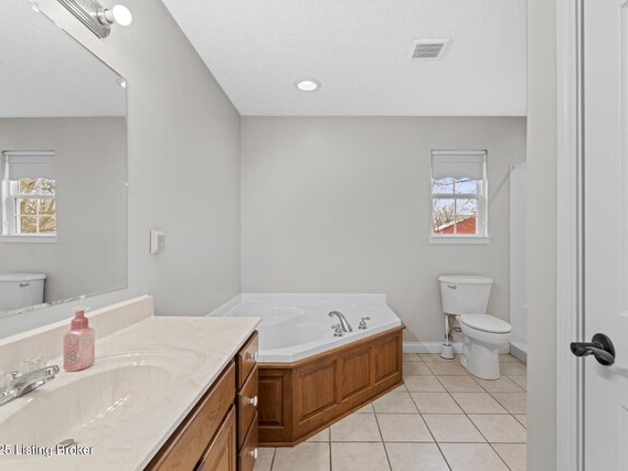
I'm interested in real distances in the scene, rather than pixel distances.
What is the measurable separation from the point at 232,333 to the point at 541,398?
3.70 feet

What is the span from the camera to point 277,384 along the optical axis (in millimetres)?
1883

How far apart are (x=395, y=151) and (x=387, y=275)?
1.32 metres

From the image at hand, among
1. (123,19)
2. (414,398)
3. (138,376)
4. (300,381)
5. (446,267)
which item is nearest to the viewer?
(138,376)

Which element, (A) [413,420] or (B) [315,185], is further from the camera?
(B) [315,185]

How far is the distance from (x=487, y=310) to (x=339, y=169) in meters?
2.16

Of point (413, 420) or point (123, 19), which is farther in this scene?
point (413, 420)

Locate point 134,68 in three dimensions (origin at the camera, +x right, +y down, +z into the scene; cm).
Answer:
(-84, -78, 148)

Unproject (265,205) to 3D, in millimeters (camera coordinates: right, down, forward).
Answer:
(-509, -315, 3282)

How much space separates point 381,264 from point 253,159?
1753mm

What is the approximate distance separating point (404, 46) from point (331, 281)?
2.16 meters

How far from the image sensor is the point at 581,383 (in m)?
0.85

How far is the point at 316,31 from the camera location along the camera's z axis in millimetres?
1929

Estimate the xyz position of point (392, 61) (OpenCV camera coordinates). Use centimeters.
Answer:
(57, -127, 223)

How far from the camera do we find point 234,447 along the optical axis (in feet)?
3.86

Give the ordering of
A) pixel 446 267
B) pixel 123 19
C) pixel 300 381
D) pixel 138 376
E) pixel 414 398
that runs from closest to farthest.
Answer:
pixel 138 376
pixel 123 19
pixel 300 381
pixel 414 398
pixel 446 267

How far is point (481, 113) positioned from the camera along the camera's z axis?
123 inches

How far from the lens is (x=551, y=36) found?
0.95 metres

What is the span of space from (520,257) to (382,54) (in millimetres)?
2470

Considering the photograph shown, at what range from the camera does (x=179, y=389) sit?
809 millimetres

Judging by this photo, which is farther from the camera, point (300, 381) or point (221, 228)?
point (221, 228)

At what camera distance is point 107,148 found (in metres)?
1.28

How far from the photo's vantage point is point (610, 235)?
78 centimetres
